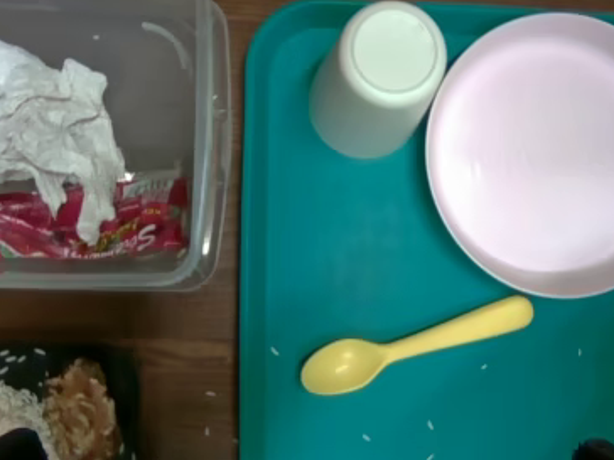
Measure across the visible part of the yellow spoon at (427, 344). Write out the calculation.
Real span ≈ 15.7 cm
Edges: (302, 376), (531, 318)
Apparent span = √((531 - 302)² + (376 - 318)²) = 236 px
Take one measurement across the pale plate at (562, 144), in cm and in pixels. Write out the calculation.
Real span ≈ 18.7 cm
Edges: (561, 14), (561, 295)
Apparent span = 295 - 14 = 281 px
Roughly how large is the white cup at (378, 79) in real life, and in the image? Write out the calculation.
Real span ≈ 10.0 cm
Edges: (335, 150), (421, 11)
Apparent span = √((421 - 335)² + (150 - 11)²) = 163 px
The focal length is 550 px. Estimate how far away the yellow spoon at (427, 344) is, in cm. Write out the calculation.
Distance = focal length · real span / apparent span = 550 · 15.7 / 236 = 36.6 cm
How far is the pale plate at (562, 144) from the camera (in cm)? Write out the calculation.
Distance = focal length · real span / apparent span = 550 · 18.7 / 281 = 36.6 cm
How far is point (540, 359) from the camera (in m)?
0.37
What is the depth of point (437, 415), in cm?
36.7
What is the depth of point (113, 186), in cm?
32.6
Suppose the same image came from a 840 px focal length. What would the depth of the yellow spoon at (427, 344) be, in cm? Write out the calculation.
Distance = focal length · real span / apparent span = 840 · 15.7 / 236 = 55.9 cm
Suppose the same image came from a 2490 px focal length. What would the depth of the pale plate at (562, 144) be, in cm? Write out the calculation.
Distance = focal length · real span / apparent span = 2490 · 18.7 / 281 = 165.7 cm
